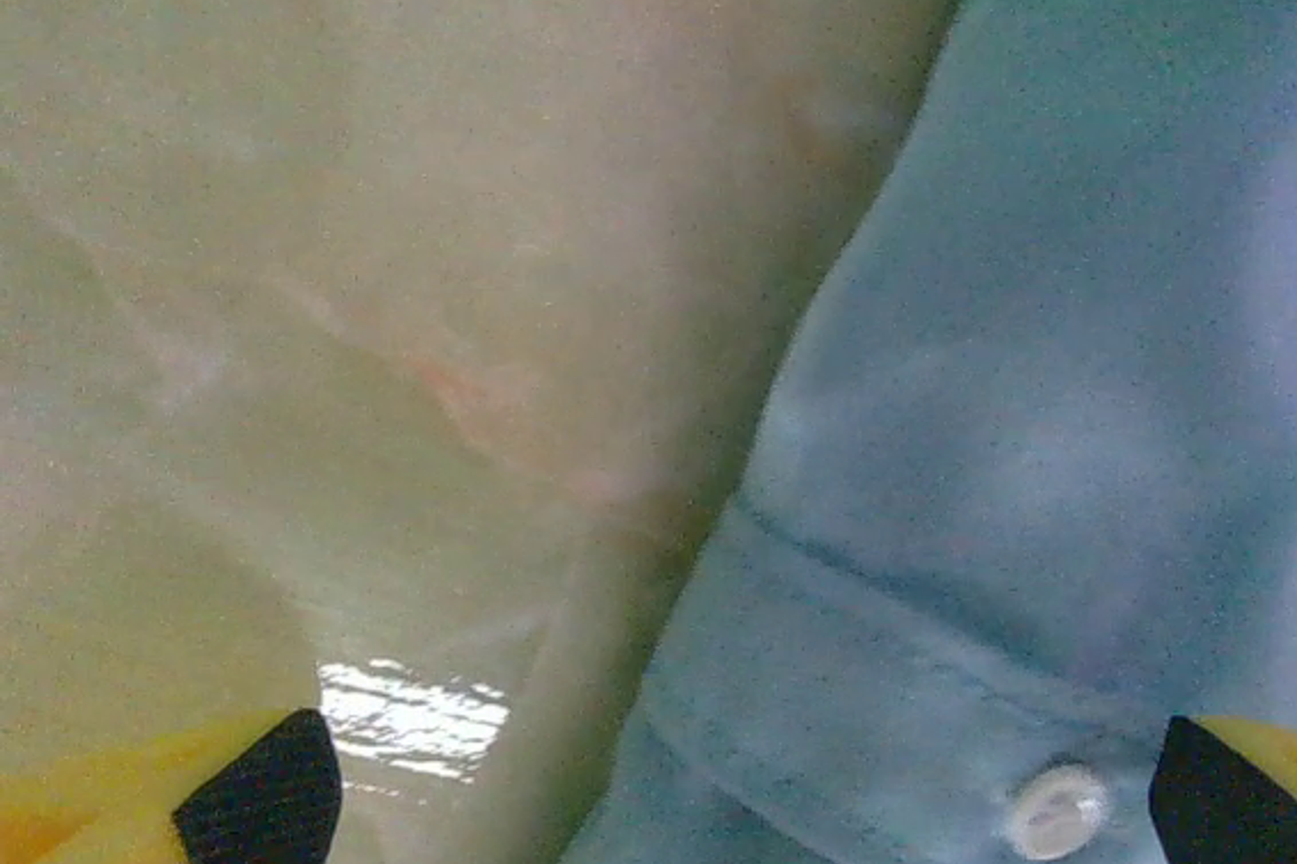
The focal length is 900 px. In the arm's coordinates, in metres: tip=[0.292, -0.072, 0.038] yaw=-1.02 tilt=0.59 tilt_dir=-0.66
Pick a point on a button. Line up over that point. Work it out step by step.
Button: pixel (1062, 810)
Where the gripper would land: (673, 632)
Error right in the picture: about 0.039 m
Error up in the picture: about -0.021 m
Picture right, in the arm's axes = (cos(yaw), sin(yaw)) = (cos(-1.02), sin(-1.02)) = (0.523, -0.852)
Picture up, in the arm's axes = (-sin(yaw), cos(yaw)) = (0.852, 0.523)
Move = error right * picture right + error up * picture up = 0.039 * (0.523, -0.852) + (-0.021) * (0.852, 0.523) = (0.003, -0.044) m
Target = tip + move = (0.292, -0.072) + (0.003, -0.044) = (0.295, -0.116) m
Distance to move = sqrt(0.003^2 + (-0.044)^2) = 0.044 m
Lined up already (within 0.02 m)? 0.044 >= 0.02, so no
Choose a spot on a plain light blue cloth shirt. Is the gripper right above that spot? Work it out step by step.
Plain light blue cloth shirt: pixel (1112, 434)
Where the gripper would land: (673, 632)
Error right in the picture: about 0.051 m
Error up in the picture: about 0.022 m
Picture right, in the arm's axes = (cos(yaw), sin(yaw)) = (cos(-1.02), sin(-1.02)) = (0.523, -0.852)
Picture up, in the arm's axes = (-sin(yaw), cos(yaw)) = (0.852, 0.523)
Move = error right * picture right + error up * picture up = 0.051 * (0.523, -0.852) + 0.022 * (0.852, 0.523) = (0.045, -0.032) m
Target = tip + move = (0.292, -0.072) + (0.045, -0.032) = (0.337, -0.104) m
Distance to move = sqrt(0.045^2 + (-0.032)^2) = 0.055 m
Lined up (within 0.02 m)? 0.055 >= 0.02, so no
